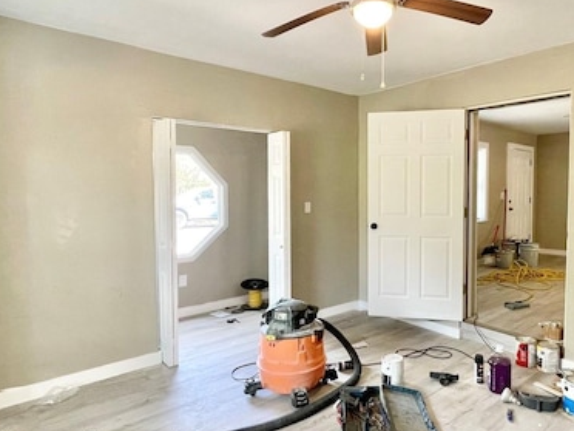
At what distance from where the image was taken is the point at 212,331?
13.9ft

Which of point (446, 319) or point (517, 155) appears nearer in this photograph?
point (446, 319)

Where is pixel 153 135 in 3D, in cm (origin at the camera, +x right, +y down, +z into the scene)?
(-98, -63, 335)

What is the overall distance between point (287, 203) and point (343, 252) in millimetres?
1107

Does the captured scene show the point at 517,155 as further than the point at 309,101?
Yes

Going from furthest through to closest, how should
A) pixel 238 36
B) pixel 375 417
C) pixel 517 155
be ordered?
pixel 517 155 > pixel 238 36 > pixel 375 417

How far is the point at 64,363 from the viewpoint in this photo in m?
3.16

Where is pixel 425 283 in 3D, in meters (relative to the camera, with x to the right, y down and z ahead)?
(1.39, 0.67, 3.73)

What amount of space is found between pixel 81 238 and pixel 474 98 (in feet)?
11.0

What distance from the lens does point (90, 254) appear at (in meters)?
3.22

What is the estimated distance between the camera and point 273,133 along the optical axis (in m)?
3.86

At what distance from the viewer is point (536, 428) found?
2098 mm

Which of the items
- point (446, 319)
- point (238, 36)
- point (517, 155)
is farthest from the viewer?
point (517, 155)

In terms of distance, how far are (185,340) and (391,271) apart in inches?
81.1

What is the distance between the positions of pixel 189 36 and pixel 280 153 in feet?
4.00

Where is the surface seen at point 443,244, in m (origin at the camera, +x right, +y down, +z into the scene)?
(1.54, 0.28, 3.61)

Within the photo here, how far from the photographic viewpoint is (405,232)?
3828 mm

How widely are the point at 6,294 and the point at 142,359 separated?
1.01 meters

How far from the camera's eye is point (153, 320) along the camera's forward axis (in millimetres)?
3476

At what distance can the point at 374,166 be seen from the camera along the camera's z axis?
393 cm

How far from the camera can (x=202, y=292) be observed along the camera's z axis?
493 cm

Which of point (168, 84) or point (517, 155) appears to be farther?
point (517, 155)

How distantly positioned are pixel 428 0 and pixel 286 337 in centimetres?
215
